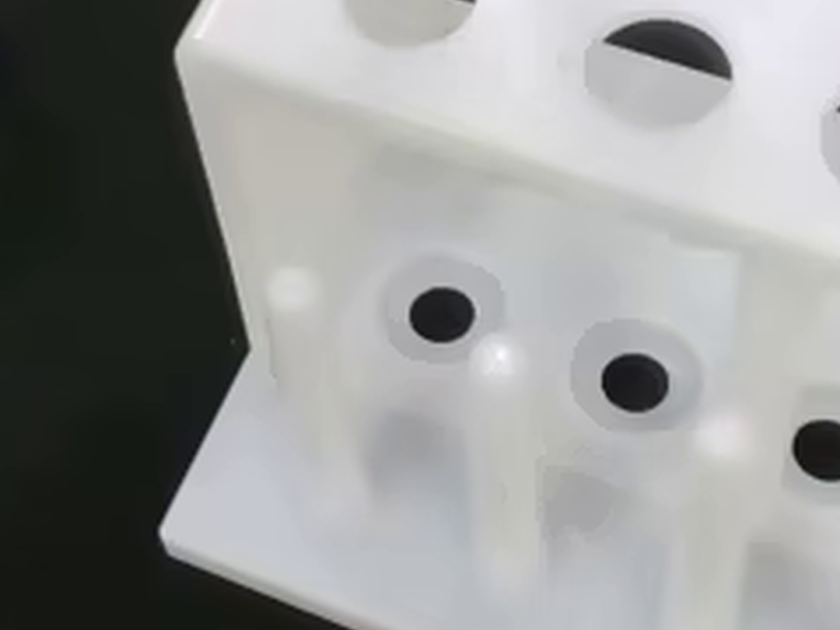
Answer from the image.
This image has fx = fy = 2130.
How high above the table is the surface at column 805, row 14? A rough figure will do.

~89 millimetres.

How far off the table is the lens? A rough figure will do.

~291 millimetres.

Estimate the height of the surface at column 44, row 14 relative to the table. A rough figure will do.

~0 millimetres.

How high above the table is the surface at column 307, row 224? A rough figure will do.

~55 millimetres.

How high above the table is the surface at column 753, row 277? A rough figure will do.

~77 millimetres.

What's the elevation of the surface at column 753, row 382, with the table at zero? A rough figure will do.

~51 millimetres.

